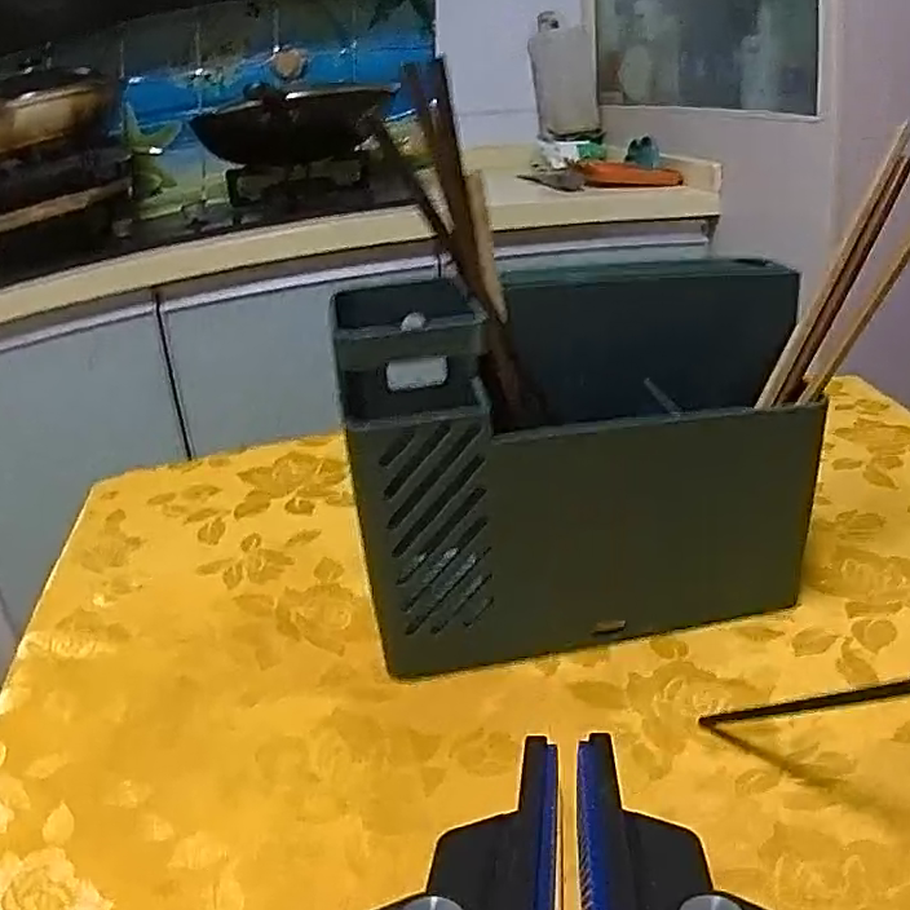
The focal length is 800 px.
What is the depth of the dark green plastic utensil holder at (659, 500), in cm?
36.5
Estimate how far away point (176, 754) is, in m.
0.318
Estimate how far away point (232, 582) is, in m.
0.429
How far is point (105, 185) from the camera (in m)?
0.916
